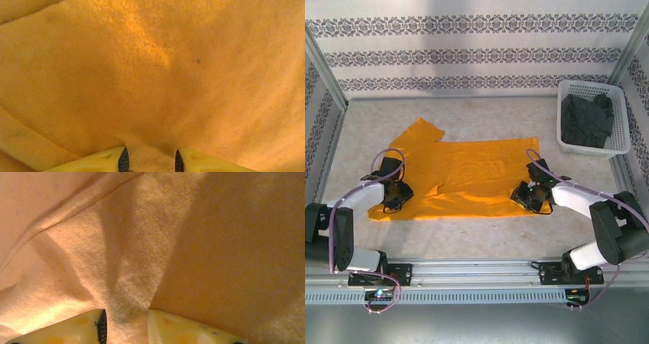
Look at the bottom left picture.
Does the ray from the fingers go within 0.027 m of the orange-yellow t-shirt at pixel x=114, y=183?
No.
